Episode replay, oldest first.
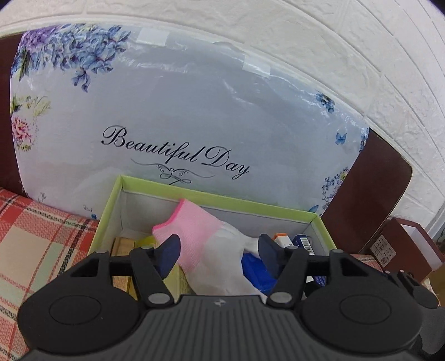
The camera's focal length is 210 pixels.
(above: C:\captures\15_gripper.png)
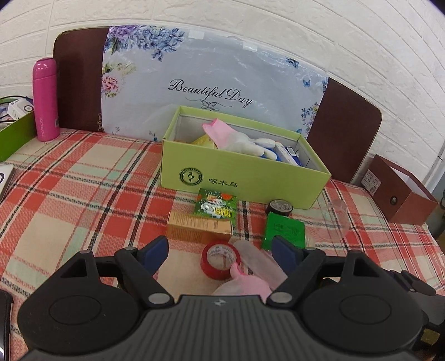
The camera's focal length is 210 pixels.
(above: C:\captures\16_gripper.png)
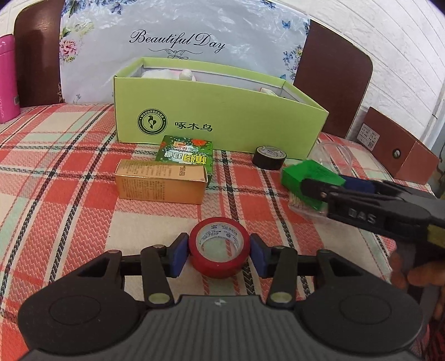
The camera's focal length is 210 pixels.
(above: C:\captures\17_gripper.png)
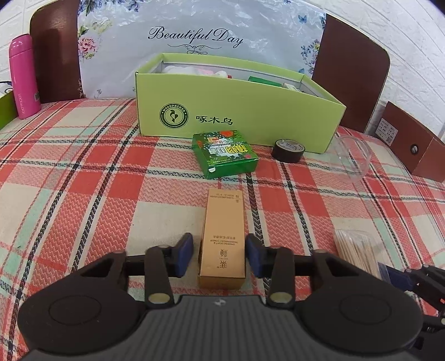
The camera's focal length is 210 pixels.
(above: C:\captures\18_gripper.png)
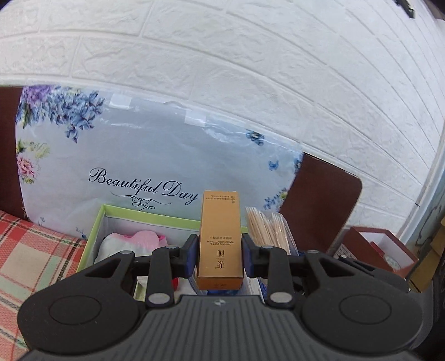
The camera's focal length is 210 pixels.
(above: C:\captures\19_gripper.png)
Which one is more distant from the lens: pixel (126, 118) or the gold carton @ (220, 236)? Pixel (126, 118).
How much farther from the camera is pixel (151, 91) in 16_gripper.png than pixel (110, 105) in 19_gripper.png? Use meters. 0.146 m.
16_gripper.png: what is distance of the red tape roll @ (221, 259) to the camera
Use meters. 0.239 m.
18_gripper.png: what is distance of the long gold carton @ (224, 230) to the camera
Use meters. 0.143 m.
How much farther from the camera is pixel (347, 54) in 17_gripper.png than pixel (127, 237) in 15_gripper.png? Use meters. 0.070 m.
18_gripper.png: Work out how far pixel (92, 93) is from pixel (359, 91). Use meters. 0.607 m.
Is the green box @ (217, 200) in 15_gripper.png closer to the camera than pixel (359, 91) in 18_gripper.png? Yes.
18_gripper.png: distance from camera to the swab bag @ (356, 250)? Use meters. 0.163 m.
